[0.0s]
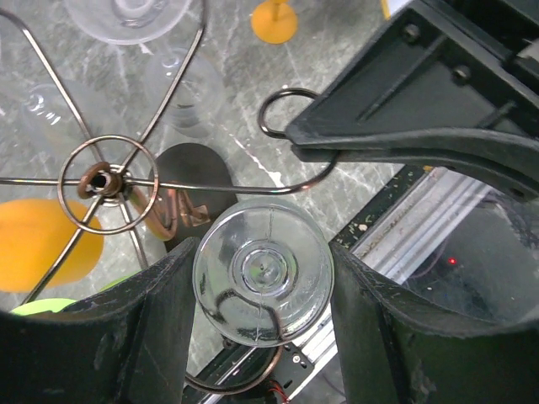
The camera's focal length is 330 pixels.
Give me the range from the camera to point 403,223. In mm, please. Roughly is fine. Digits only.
520

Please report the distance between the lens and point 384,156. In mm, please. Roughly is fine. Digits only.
163

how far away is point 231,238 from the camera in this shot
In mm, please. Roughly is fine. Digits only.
129

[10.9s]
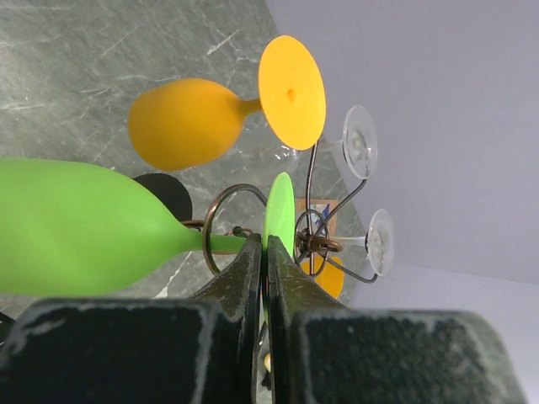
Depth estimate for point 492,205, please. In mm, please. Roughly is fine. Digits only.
771

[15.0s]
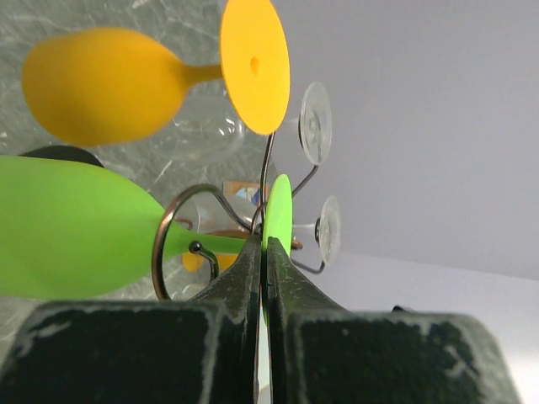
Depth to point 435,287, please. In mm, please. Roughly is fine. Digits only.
951

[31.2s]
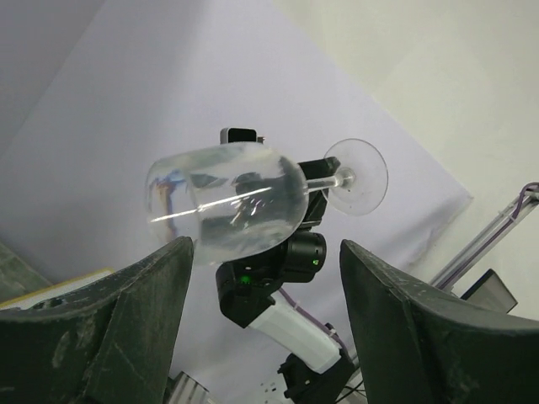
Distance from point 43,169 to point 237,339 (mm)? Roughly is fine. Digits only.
661

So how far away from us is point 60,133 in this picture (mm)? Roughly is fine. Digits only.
811

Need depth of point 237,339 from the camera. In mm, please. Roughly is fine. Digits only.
859

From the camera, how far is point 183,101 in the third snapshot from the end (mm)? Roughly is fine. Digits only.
275

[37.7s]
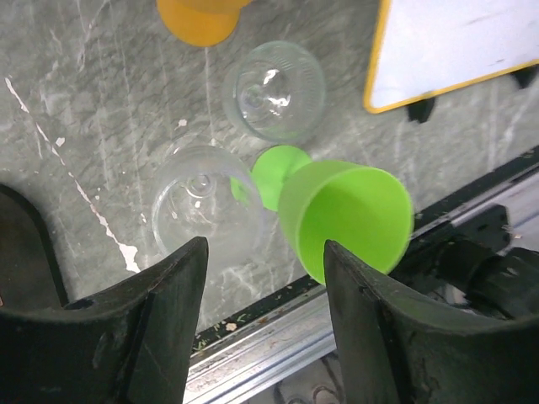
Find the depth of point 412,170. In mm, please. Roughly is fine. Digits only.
405

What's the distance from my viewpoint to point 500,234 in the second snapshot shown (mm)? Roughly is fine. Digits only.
820

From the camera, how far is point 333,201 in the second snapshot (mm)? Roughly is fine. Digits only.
916

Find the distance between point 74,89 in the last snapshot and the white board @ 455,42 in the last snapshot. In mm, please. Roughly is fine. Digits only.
357

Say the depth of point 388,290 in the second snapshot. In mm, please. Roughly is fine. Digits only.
1061

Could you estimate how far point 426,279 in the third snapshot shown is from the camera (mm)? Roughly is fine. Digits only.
975

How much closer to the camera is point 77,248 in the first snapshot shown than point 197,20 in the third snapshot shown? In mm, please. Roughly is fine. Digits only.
344

